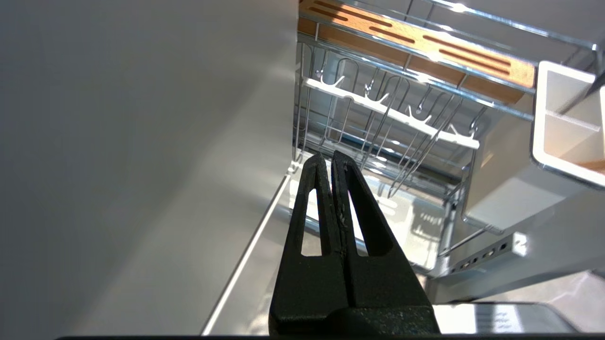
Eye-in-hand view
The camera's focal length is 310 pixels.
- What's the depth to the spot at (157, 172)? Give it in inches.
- 6 inches
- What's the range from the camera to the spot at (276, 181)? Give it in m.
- 0.41 meters
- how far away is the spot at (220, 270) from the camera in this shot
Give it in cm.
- 32 centimeters
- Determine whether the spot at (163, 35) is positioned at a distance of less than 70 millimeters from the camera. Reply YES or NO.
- NO
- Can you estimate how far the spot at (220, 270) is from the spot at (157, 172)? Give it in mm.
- 202 millimeters
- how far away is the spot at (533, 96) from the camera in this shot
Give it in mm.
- 349 millimeters
